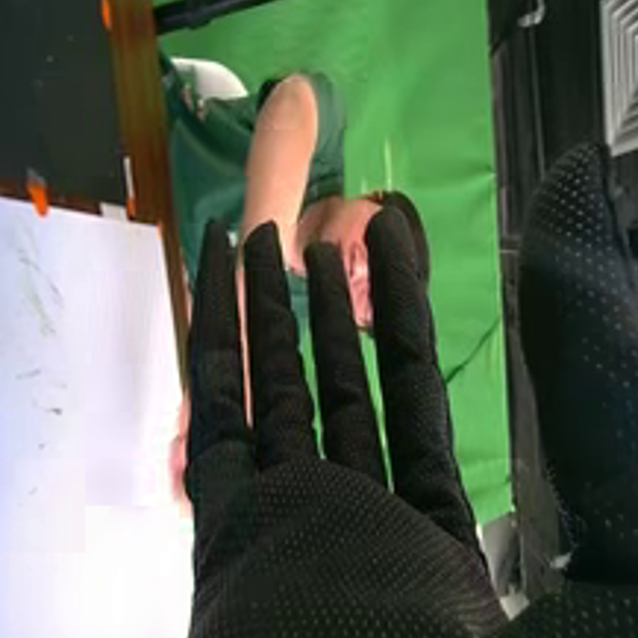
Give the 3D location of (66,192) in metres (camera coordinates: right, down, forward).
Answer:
(-0.203, -0.057, 0.267)

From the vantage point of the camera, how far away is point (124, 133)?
36.5cm

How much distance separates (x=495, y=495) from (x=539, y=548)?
7.107ft

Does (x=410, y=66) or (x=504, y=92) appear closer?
(x=410, y=66)

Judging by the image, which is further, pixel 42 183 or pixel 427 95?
pixel 427 95

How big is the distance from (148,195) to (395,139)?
1204mm

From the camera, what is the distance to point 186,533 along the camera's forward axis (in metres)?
0.424

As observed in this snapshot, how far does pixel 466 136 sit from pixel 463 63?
0.584 feet

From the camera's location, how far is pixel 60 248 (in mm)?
255

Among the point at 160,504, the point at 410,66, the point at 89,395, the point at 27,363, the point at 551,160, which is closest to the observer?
the point at 27,363

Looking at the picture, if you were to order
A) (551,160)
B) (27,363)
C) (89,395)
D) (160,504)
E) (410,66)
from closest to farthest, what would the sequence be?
(27,363), (89,395), (160,504), (410,66), (551,160)

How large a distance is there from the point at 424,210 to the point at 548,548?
2.677 meters

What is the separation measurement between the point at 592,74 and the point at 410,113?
59.85 inches

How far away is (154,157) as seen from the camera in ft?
1.423

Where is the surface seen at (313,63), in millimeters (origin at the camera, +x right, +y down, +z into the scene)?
(-24, -587, 1349)

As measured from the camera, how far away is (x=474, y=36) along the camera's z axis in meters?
1.433

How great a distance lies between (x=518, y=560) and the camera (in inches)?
138.18

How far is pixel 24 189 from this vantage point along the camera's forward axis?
22.9 centimetres

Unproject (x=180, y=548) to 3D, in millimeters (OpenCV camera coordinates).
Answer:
(-168, 157, 404)

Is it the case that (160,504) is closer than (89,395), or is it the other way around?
(89,395)

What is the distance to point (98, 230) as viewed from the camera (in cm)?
30.4

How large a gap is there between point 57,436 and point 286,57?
4.154 ft

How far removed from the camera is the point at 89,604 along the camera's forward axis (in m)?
0.252
